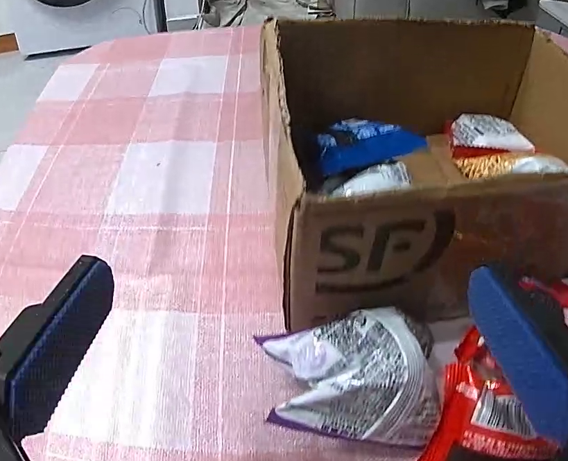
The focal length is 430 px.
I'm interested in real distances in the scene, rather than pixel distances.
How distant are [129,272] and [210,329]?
3.38 inches

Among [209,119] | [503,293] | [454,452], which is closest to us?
[503,293]

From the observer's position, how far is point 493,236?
0.218 metres

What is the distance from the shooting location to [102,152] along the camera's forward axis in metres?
0.432

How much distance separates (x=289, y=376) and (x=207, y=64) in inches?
17.41

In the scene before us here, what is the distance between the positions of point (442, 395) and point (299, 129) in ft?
0.810

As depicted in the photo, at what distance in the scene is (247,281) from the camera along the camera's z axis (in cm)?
33.2

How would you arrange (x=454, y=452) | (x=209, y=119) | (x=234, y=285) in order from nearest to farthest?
(x=454, y=452) < (x=234, y=285) < (x=209, y=119)

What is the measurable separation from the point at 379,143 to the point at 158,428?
0.260 metres

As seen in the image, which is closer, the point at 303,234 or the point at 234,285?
the point at 303,234

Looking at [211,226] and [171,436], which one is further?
[211,226]

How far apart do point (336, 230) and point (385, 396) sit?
3.57 inches

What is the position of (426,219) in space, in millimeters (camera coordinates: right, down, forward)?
(70, -4, 205)

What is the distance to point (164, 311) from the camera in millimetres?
315

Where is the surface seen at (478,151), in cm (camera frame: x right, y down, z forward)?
(16.5, -6.1, 33.1)

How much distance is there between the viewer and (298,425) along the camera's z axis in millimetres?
212

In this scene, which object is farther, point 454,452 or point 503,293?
point 454,452

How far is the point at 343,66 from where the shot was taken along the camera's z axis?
1.077ft

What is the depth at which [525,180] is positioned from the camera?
0.192 metres

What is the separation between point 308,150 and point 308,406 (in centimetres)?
21.2

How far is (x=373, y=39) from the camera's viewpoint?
0.315m

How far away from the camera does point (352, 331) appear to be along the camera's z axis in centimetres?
23.5

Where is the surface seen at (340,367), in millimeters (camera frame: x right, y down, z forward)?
(29, 74, 218)
